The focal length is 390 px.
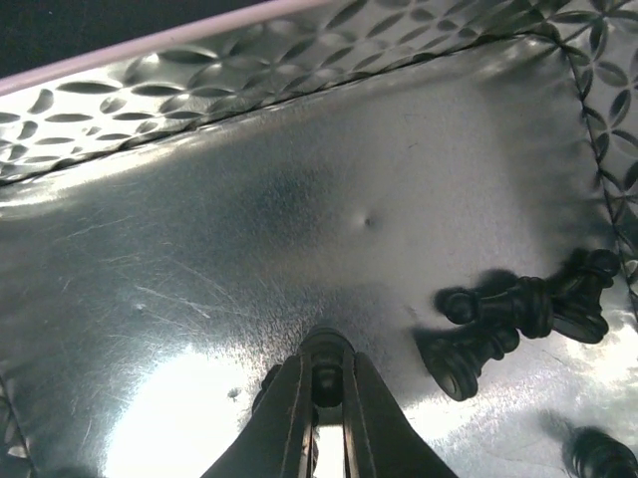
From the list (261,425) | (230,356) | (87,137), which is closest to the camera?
(261,425)

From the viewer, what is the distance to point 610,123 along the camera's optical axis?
0.10m

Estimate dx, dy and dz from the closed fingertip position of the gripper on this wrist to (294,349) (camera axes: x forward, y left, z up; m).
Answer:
(0.010, 0.008, 0.004)

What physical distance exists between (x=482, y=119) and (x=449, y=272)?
0.139 feet

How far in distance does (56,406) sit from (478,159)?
13.2 cm

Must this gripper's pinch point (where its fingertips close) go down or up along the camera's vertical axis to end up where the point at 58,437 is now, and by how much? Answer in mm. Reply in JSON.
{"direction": "down", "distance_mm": 20}

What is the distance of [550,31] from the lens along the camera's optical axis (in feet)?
0.33

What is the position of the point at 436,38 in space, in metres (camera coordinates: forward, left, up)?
(0.088, -0.028, 0.046)

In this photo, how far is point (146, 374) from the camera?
10.4cm

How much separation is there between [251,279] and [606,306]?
10.0cm

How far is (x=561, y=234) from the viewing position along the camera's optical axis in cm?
10.7

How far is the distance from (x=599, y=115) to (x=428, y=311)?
68 mm

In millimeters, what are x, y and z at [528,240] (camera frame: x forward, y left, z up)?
(107, -59, 0)

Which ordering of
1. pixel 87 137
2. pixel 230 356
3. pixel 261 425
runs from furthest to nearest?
pixel 230 356, pixel 87 137, pixel 261 425

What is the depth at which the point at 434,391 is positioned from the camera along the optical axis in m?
0.11

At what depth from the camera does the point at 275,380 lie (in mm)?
76

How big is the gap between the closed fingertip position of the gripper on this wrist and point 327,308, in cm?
1.8

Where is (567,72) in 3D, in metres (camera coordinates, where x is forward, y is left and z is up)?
(0.104, -0.068, 0.045)

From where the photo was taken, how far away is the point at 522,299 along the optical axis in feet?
0.31

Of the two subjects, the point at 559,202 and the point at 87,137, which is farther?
the point at 559,202

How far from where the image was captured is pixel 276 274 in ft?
0.34

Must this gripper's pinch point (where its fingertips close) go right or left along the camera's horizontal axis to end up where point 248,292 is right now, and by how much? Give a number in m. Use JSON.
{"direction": "left", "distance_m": 0.020}

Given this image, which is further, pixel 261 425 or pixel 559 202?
pixel 559 202

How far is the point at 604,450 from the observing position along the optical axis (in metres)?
0.11

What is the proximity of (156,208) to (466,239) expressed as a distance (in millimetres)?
83

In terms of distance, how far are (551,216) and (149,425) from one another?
0.12 m
